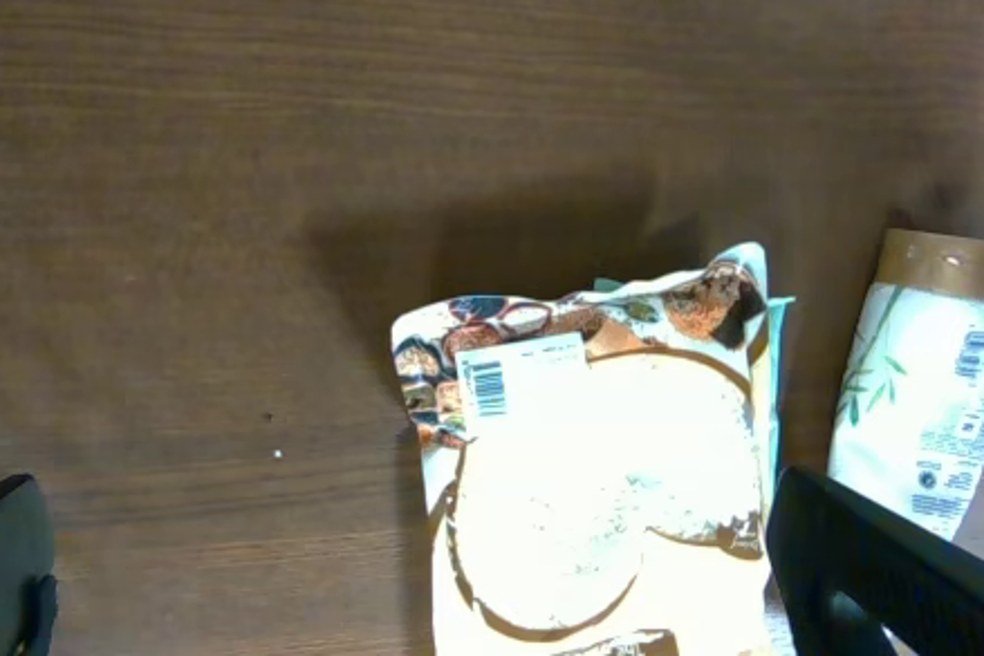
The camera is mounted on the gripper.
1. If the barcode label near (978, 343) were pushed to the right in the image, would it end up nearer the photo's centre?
no
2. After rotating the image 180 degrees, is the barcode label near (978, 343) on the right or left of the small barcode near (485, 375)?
left
